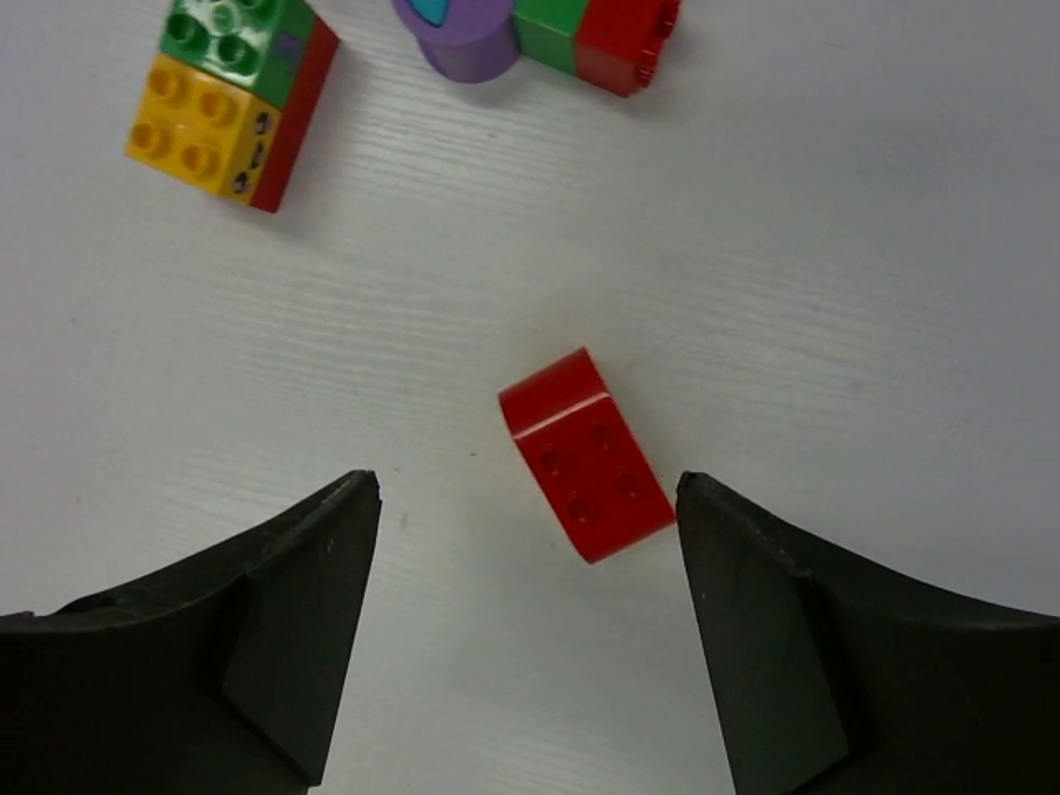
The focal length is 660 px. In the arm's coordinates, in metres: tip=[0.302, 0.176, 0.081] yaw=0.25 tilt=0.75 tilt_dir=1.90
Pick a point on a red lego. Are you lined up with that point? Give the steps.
Red lego: at (575, 443)
Going straight down, the gripper lands at: (537, 451)
Offset right in the image ~ 0.011 m
Offset up in the image ~ 0.002 m
Image right, in the arm's axes = (cos(yaw), sin(yaw)) = (cos(0.25), sin(0.25)) = (0.969, 0.247)
Image up, in the arm's axes = (-sin(yaw), cos(yaw)) = (-0.247, 0.969)
Move = offset right * image right + offset up * image up = 0.011 * (0.969, 0.247) + 0.002 * (-0.247, 0.969) = (0.010, 0.005) m
Goal = tip + move = (0.302, 0.176) + (0.010, 0.005) = (0.312, 0.181) m
Length of the move = sqrt(0.010**2 + 0.005**2) = 0.011 m
Lined up (within 0.02 m)? 0.011 < 0.02, so yes
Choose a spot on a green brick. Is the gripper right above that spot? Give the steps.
Green brick: at (249, 42)
Going straight down, the gripper lands at: (537, 451)
Offset right in the image ~ -0.081 m
Offset up in the image ~ 0.117 m
Image right, in the arm's axes = (cos(yaw), sin(yaw)) = (cos(0.25), sin(0.25)) = (0.969, 0.247)
Image up, in the arm's axes = (-sin(yaw), cos(yaw)) = (-0.247, 0.969)
Move = offset right * image right + offset up * image up = -0.081 * (0.969, 0.247) + 0.117 * (-0.247, 0.969) = (-0.107, 0.093) m
Goal = tip + move = (0.302, 0.176) + (-0.107, 0.093) = (0.195, 0.269) m
Length of the move = sqrt((-0.107)**2 + 0.093**2) = 0.142 m
Lined up (within 0.02 m)? 0.142 >= 0.02, so no
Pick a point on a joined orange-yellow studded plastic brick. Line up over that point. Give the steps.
Joined orange-yellow studded plastic brick: at (204, 131)
Going straight down, the gripper lands at: (537, 451)
Offset right in the image ~ -0.096 m
Offset up in the image ~ 0.093 m
Image right, in the arm's axes = (cos(yaw), sin(yaw)) = (cos(0.25), sin(0.25)) = (0.969, 0.247)
Image up, in the arm's axes = (-sin(yaw), cos(yaw)) = (-0.247, 0.969)
Move = offset right * image right + offset up * image up = -0.096 * (0.969, 0.247) + 0.093 * (-0.247, 0.969) = (-0.116, 0.066) m
Goal = tip + move = (0.302, 0.176) + (-0.116, 0.066) = (0.186, 0.242) m
Length of the move = sqrt((-0.116)**2 + 0.066**2) = 0.133 m
Lined up before the move (within 0.02 m)? 0.133 >= 0.02, so no
